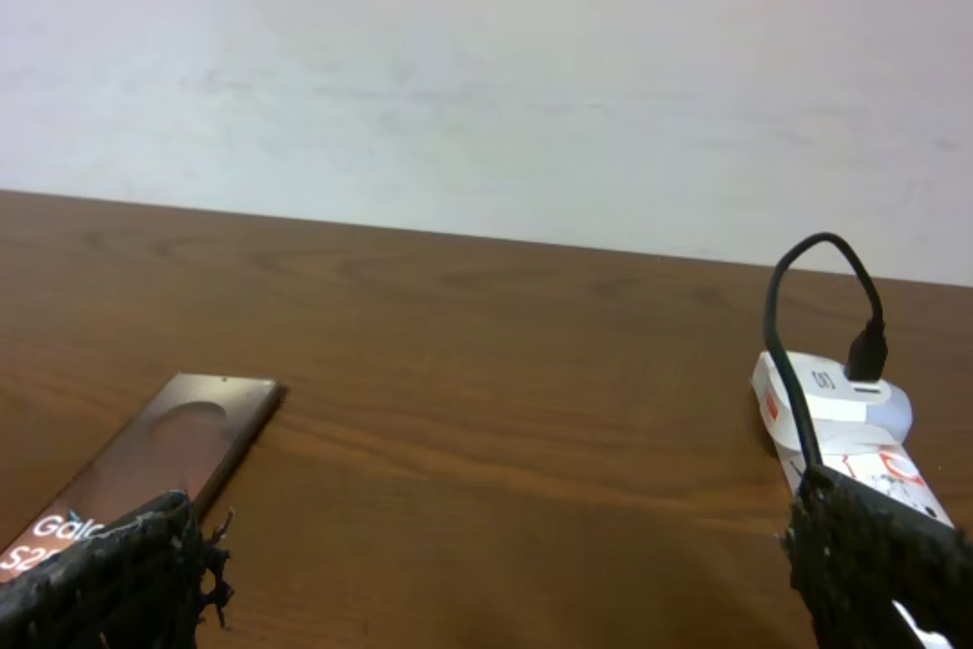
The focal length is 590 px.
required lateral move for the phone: Left.
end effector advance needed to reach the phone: 192 mm.
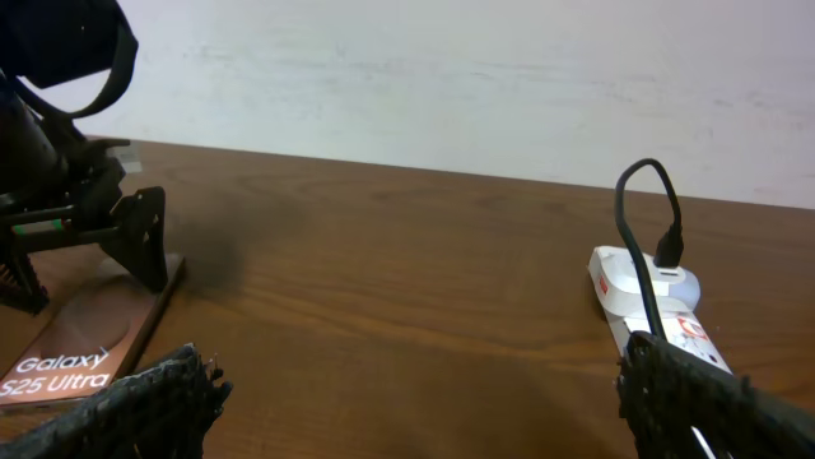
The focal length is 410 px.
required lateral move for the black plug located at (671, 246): Right.
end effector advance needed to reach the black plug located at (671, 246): 220 mm.
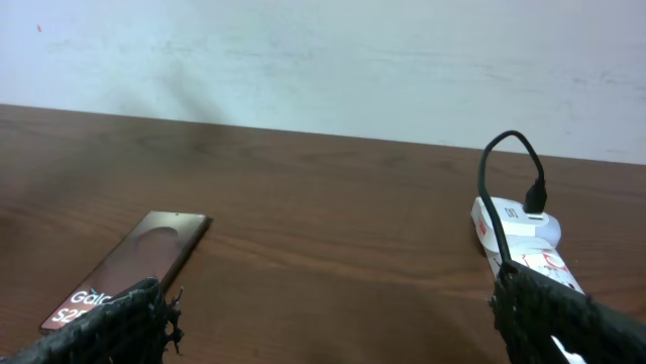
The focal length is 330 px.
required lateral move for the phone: Left.
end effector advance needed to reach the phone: 194 mm.
